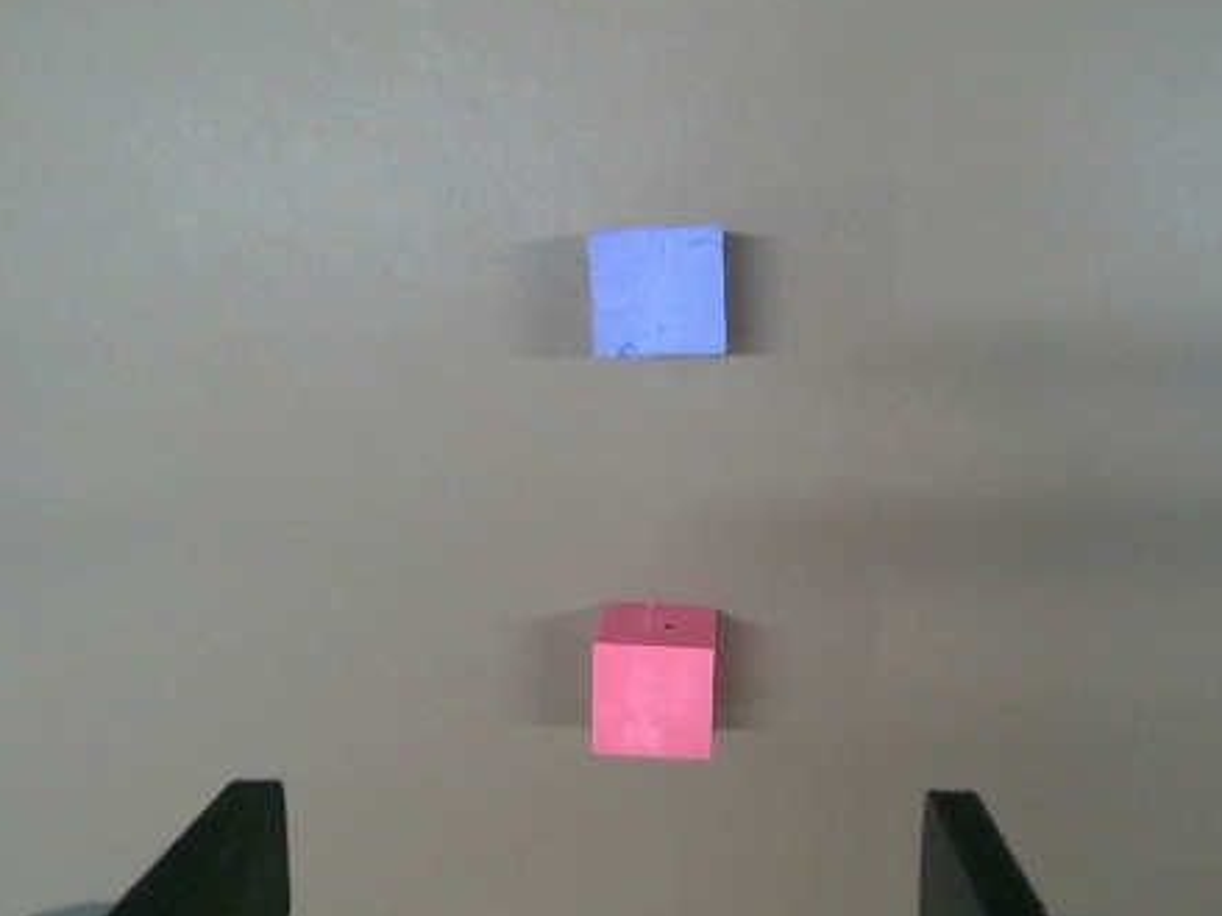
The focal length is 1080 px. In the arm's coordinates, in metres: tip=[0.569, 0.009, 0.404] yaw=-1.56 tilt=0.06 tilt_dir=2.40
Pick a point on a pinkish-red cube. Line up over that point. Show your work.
Pinkish-red cube: at (655, 680)
Where the gripper would land: (688, 457)
Error right in the picture ≈ -0.016 m
Error up in the picture ≈ -0.104 m
Picture right, in the arm's axes = (cos(yaw), sin(yaw)) = (cos(-1.56), sin(-1.56)) = (0.011, -1.000)
Picture up, in the arm's axes = (-sin(yaw), cos(yaw)) = (1.000, 0.011)
Move = error right · picture right + error up · picture up = -0.016 · (0.011, -1.000) + (-0.104) · (1.000, 0.011) = (-0.104, 0.015) m
Goal = tip + move = (0.569, 0.009) + (-0.104, 0.015) = (0.465, 0.024) m
Length of the move = √((-0.104)² + 0.015²) = 0.105 m
Lined up already (within 0.02 m)? 0.105 ≥ 0.02, so no
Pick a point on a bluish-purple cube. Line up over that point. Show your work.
Bluish-purple cube: at (655, 293)
Where the gripper would land: (688, 457)
Error right in the picture ≈ -0.012 m
Error up in the picture ≈ 0.086 m
Picture right, in the arm's axes = (cos(yaw), sin(yaw)) = (cos(-1.56), sin(-1.56)) = (0.011, -1.000)
Picture up, in the arm's axes = (-sin(yaw), cos(yaw)) = (1.000, 0.011)
Move = error right · picture right + error up · picture up = -0.012 · (0.011, -1.000) + 0.086 · (1.000, 0.011) = (0.086, 0.013) m
Goal = tip + move = (0.569, 0.009) + (0.086, 0.013) = (0.655, 0.022) m
Length of the move = √(0.086² + 0.013²) = 0.087 m
Lined up already (within 0.02 m)? 0.087 ≥ 0.02, so no
